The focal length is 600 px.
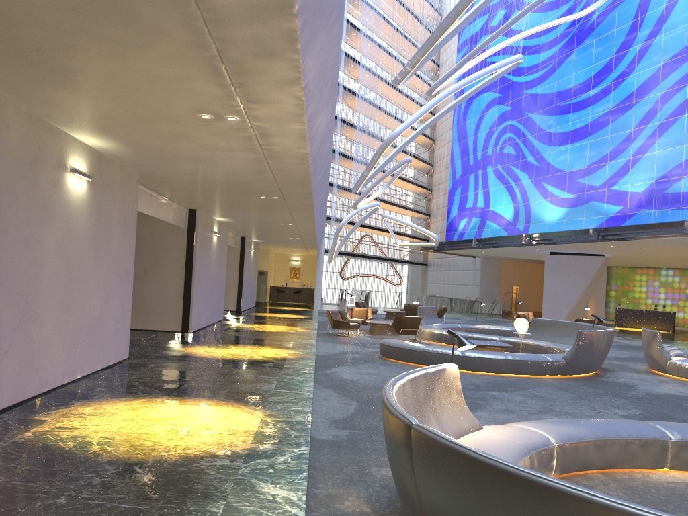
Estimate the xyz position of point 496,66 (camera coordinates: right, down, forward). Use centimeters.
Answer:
(681, -949, 2665)

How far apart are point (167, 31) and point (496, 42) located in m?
37.8

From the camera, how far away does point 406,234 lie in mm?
57034

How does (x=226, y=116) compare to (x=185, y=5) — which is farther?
(x=226, y=116)

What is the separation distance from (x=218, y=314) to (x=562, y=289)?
21.6 m

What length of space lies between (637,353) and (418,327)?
6.86 meters

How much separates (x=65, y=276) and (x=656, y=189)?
24.9 m

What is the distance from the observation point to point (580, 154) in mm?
30166

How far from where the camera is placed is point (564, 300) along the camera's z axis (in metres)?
34.0

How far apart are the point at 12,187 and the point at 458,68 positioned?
62.2 feet

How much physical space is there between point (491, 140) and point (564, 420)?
113 ft

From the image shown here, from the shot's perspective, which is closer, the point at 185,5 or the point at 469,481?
the point at 469,481

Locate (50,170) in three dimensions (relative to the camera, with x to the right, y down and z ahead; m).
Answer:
(-3.71, -1.36, 7.52)

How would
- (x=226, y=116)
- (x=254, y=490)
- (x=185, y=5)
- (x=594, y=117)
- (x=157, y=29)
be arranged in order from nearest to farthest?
(x=185, y=5)
(x=157, y=29)
(x=254, y=490)
(x=226, y=116)
(x=594, y=117)

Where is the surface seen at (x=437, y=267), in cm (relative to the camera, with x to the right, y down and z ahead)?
(917, -110, 5827)

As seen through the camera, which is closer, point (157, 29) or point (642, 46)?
point (157, 29)

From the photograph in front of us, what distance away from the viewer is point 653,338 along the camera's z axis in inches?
532

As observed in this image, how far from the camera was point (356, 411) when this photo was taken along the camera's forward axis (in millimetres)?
7752

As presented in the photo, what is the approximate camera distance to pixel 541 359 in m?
11.9

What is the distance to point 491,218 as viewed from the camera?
37.5 m

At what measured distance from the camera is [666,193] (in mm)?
25157

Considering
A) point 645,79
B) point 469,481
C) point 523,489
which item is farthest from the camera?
point 645,79

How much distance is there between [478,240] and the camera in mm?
35846
